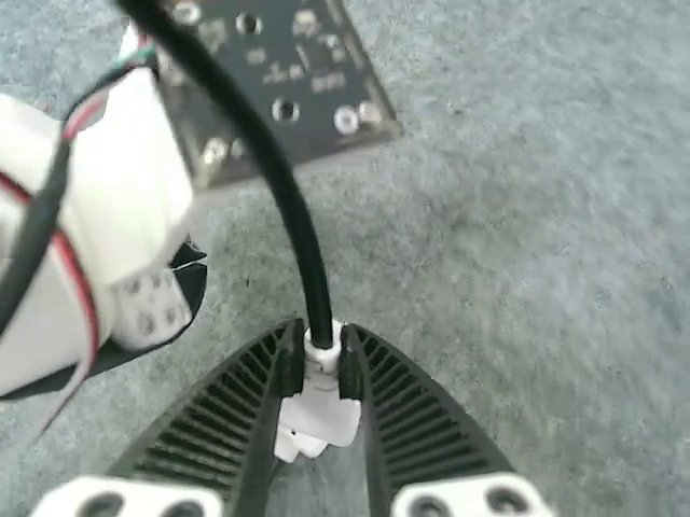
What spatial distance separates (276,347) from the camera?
4.71 inches

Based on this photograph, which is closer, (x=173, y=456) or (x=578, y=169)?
(x=173, y=456)

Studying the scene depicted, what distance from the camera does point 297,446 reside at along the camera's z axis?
0.189 m

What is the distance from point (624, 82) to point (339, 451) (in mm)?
210

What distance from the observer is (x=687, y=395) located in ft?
0.646

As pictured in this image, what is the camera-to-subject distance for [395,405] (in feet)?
0.327

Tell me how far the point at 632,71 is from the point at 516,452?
0.591ft

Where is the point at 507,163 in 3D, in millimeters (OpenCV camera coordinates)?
(76, -41, 222)

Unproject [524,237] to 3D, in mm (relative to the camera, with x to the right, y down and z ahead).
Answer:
(81, -7, 215)

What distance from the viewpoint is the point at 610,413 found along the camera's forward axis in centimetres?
19.8

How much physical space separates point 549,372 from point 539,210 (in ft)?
0.228

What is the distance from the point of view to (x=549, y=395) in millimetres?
202

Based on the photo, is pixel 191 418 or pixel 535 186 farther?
pixel 535 186

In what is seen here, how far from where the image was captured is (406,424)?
0.094 m

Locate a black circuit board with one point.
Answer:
(286, 81)

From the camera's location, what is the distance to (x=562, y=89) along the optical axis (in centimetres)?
22.7

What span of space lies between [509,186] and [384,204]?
0.056m

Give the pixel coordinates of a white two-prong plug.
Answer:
(318, 414)
